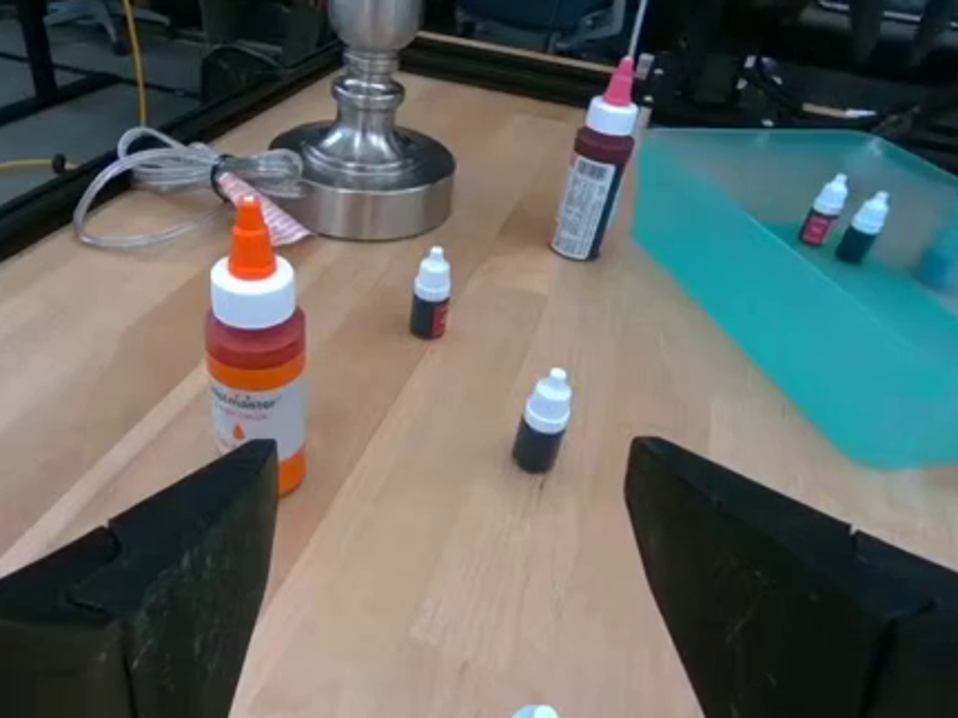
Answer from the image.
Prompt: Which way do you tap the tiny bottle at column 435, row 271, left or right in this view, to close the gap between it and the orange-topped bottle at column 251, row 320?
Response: Left.

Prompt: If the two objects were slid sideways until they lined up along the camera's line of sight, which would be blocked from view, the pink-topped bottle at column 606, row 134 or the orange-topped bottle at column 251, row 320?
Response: The pink-topped bottle.

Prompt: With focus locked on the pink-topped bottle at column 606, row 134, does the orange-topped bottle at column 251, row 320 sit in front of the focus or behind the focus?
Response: In front of the focus.

